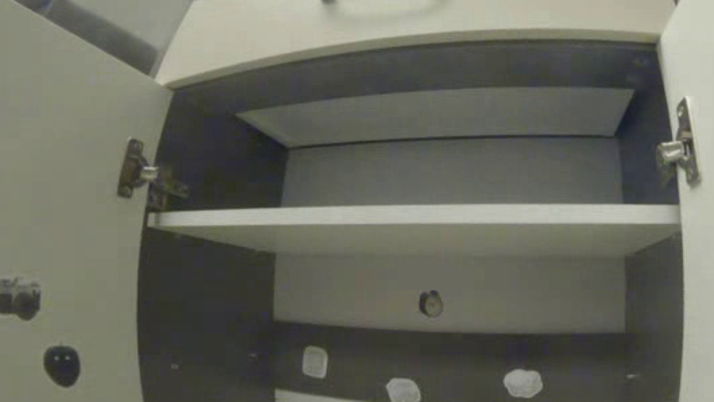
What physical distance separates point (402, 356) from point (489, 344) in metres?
0.117

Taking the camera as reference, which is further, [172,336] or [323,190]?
[323,190]

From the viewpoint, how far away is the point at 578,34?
0.904 feet

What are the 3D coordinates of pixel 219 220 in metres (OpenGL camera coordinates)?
(-0.126, -0.017, -0.380)

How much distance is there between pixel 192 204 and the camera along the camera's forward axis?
467 millimetres

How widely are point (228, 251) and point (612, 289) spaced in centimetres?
48.9

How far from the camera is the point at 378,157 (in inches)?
23.95

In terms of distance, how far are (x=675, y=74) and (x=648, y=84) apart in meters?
0.089

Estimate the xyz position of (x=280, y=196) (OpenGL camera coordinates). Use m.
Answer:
(-0.117, 0.010, -0.646)

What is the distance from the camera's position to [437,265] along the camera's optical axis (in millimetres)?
552

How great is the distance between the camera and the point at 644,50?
0.263 metres

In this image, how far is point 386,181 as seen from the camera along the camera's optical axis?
0.594 m

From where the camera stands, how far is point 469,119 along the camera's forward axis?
0.494 m

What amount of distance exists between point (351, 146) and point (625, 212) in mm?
436

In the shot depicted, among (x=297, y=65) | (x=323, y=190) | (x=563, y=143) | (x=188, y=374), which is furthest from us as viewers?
(x=323, y=190)

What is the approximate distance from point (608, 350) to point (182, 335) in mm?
508

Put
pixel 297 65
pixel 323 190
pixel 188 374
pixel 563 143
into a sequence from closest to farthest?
pixel 297 65, pixel 188 374, pixel 563 143, pixel 323 190

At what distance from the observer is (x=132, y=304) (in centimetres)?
37.0

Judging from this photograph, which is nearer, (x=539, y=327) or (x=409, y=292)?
(x=539, y=327)

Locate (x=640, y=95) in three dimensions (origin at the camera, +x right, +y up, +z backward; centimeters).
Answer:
(26.0, 12.5, -33.8)

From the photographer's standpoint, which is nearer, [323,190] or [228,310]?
[228,310]

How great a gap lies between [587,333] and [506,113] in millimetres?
322

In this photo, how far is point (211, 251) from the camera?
50.6 cm
